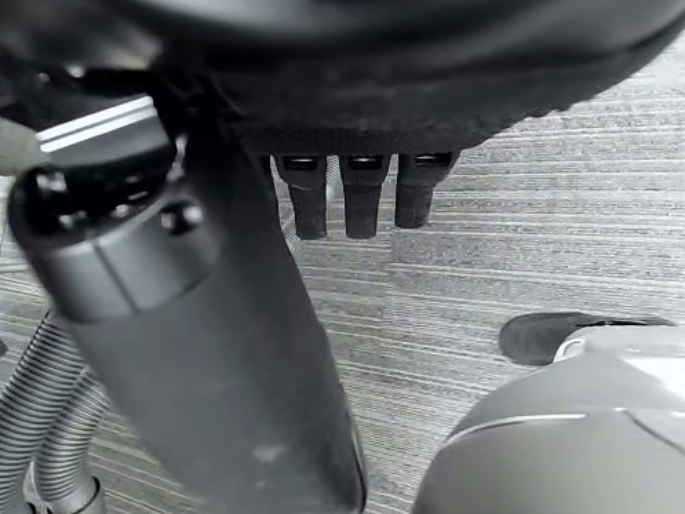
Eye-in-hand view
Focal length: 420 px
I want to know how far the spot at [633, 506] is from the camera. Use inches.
3.6
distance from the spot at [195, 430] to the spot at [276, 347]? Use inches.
0.6
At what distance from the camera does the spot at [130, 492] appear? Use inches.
30.5
